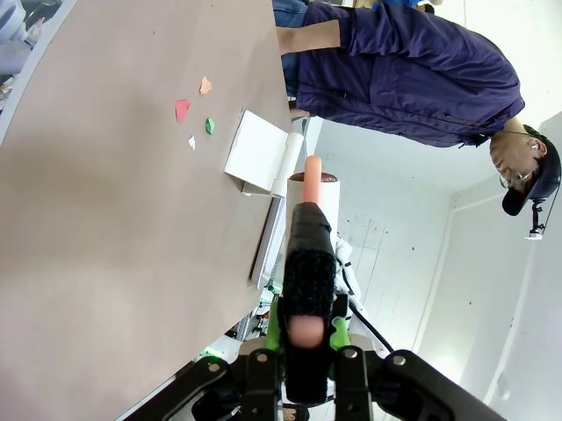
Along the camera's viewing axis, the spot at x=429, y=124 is 77.9cm out.
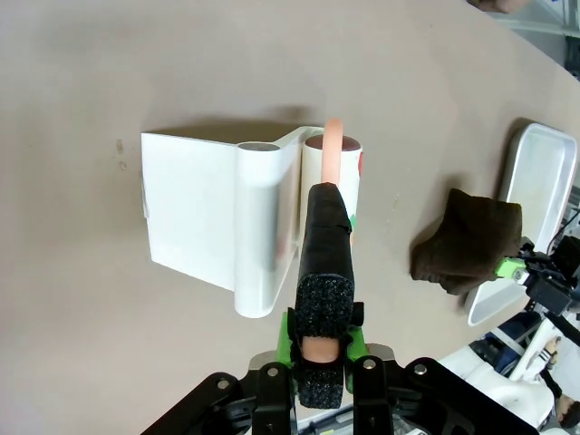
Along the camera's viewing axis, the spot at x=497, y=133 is 37.4cm out.
